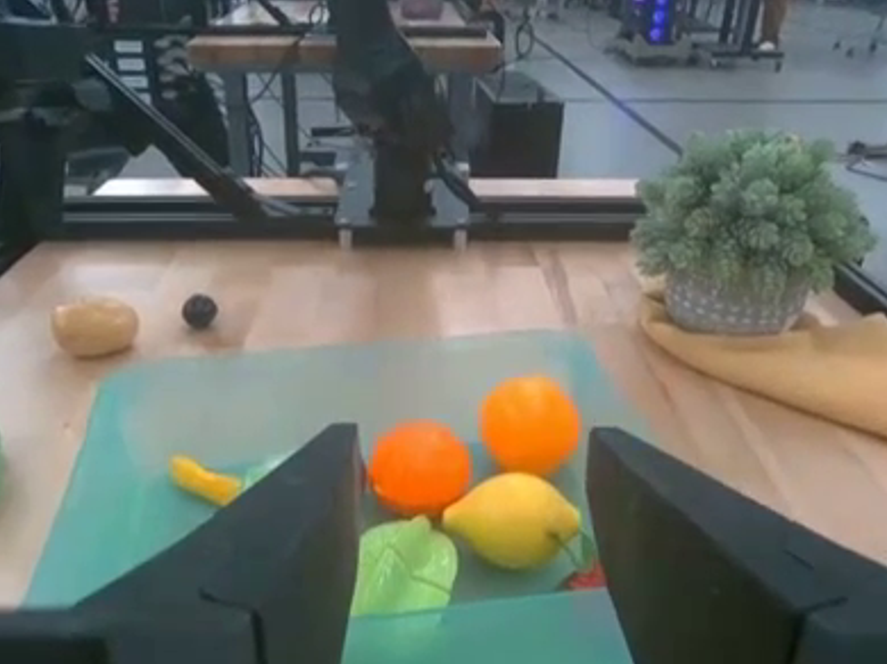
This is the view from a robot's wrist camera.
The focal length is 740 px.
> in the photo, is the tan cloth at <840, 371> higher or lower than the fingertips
higher
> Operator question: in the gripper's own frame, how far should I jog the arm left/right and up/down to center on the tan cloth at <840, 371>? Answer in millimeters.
right: 258 mm, down: 122 mm
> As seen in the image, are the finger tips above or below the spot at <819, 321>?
below
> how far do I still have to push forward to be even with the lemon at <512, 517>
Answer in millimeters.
187 mm
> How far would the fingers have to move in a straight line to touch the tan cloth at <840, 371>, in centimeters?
43.5 cm
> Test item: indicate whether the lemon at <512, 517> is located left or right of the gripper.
right
